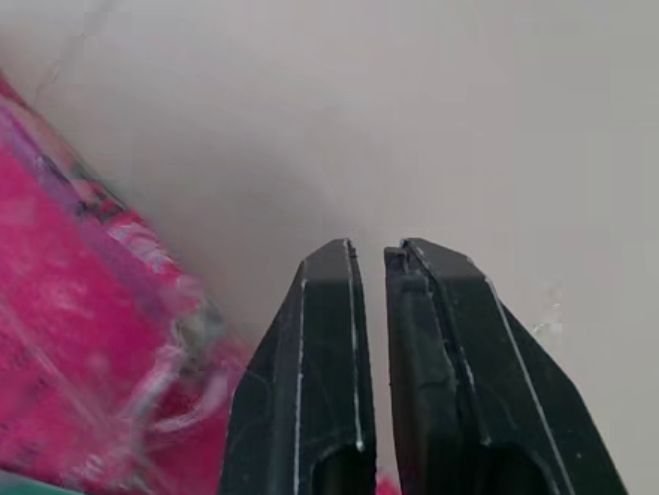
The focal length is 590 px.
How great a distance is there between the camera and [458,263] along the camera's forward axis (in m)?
0.080

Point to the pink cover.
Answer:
(9, 278)

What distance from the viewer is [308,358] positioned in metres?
0.065

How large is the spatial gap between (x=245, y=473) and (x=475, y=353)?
0.027 m

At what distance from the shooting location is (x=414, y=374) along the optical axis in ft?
0.216

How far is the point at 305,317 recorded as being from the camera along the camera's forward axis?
69 mm

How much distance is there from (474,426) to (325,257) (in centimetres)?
3.2

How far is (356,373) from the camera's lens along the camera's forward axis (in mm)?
63

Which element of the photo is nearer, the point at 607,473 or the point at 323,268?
the point at 607,473

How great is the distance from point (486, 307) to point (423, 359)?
0.011m

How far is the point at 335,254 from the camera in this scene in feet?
0.276

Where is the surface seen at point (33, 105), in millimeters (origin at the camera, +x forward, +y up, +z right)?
(155, 39, -81)

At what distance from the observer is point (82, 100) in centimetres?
15.2

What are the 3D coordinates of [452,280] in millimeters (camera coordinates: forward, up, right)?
(75, -4, 15)

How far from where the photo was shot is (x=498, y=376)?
6.4cm
